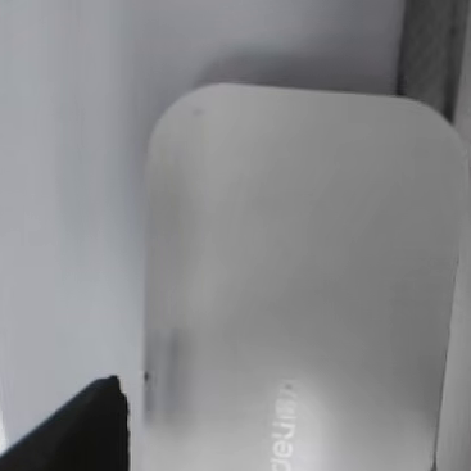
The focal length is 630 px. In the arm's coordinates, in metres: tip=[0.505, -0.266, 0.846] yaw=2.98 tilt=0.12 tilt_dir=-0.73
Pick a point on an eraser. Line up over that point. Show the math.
Eraser: pixel (302, 348)
Going straight down, the gripper lands at: (304, 374)
Gap right in the picture ≈ -0.001 m
Gap up in the picture ≈ 0.006 m
Picture right, in the arm's axes = (cos(yaw), sin(yaw)) = (cos(2.98), sin(2.98)) = (-0.987, 0.161)
Picture up, in the arm's axes = (-sin(yaw), cos(yaw)) = (-0.161, -0.987)
Move = gap right × picture right + gap up × picture up = -0.001 × (-0.987, 0.161) + 0.006 × (-0.161, -0.987) = (0.000, -0.006) m
New position = tip + move = (0.505, -0.266) + (0.000, -0.006) = (0.505, -0.272) m
Length of the move = √(0.000² + (-0.006)²) = 0.006 m
Lined up before moving (within 0.02 m)? 0.006 < 0.02, so yes
